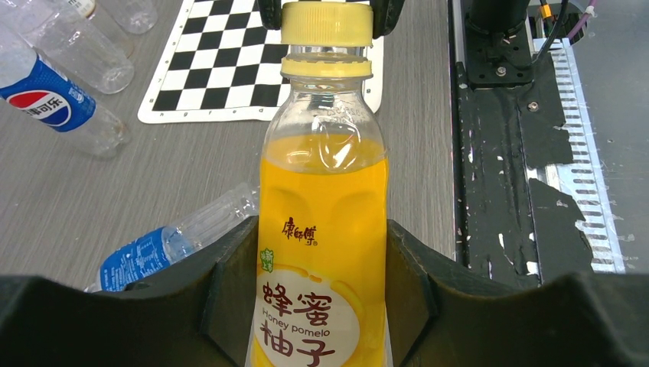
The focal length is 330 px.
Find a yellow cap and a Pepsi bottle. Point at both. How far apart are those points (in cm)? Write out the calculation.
Yellow cap: at (321, 23), depth ≈ 9.4 cm
Pepsi bottle: at (37, 89), depth ≈ 33.4 cm
Offset in the image plane ≈ 29.7 cm
Depth offset = 33.4 − 9.4 = 24.0 cm
Straight-line distance = √(offset in the image plane² + depth offset²) = √(29.7² + 24.0²) = 38.2 cm
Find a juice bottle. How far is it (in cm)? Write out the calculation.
Pixel: (318, 329)
Edge pixels: (260, 183), (386, 186)
Size in the image = √((386 − 260)² + (186 − 183)²) = 126 px
Real size ≈ 4.6 cm
Depth = focal length × real size ÷ size in the image = 330 × 4.6 ÷ 126 = 12.0 cm
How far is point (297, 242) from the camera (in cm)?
11.4
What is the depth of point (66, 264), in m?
0.389
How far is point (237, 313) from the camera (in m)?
0.108
